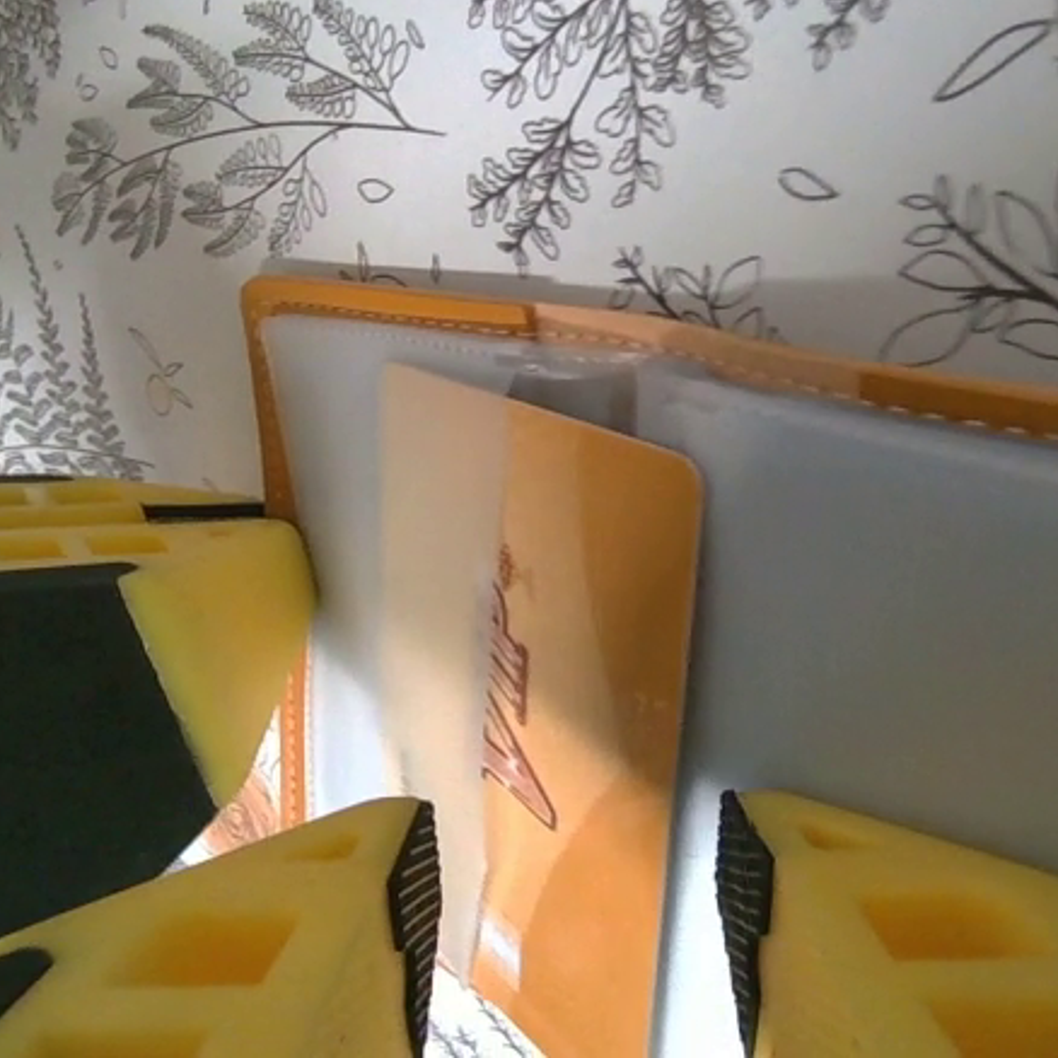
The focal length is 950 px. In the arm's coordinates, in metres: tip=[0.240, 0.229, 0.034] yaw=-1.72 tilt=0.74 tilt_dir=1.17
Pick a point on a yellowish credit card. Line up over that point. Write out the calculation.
Yellowish credit card: pixel (597, 624)
Going straight down, the gripper lands at: (618, 807)
Error right in the picture ≈ -0.002 m
Error up in the picture ≈ 0.020 m
Picture right, in the arm's axes = (cos(yaw), sin(yaw)) = (cos(-1.72), sin(-1.72)) = (-0.149, -0.989)
Picture up, in the arm's axes = (-sin(yaw), cos(yaw)) = (0.989, -0.149)
Move = error right * picture right + error up * picture up = -0.002 * (-0.149, -0.989) + 0.020 * (0.989, -0.149) = (0.020, -0.001) m
Goal = tip + move = (0.240, 0.229) + (0.020, -0.001) = (0.260, 0.228) m
Distance to move = sqrt(0.020^2 + (-0.001)^2) = 0.02002 m
Lined up already (within 0.02 m)? 0.02002 >= 0.02, so no
